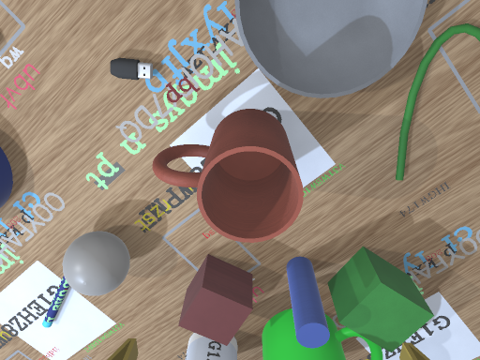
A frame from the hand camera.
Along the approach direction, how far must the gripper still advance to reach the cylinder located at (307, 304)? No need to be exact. Still 14 centimeters.
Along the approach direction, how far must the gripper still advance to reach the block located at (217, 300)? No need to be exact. Still 15 centimeters.
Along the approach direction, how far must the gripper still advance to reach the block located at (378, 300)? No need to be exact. Still 15 centimeters.
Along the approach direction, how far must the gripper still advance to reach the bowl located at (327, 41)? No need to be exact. Still 20 centimeters.
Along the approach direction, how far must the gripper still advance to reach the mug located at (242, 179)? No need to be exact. Still 20 centimeters.
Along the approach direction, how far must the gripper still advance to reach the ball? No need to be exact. Still 15 centimeters.
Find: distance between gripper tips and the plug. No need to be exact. Looks like 23 centimeters.
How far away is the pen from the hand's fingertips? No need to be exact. About 32 centimeters.
